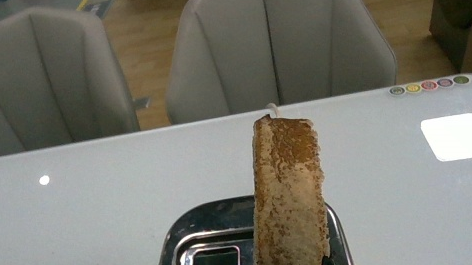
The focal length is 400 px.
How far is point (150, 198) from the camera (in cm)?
64.2
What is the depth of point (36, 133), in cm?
101.3
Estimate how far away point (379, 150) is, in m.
0.62
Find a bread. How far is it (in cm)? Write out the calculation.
Location: (290, 216)
Endpoints: (254, 212), (325, 211)
Size in pixels = sqrt((325 - 254)**2 + (212 - 211)**2) = 71 px
Physical size ~ 1.6 cm
Depth = focal length * physical size / size in pixels = 400 * 1.6 / 71 = 9.0 cm
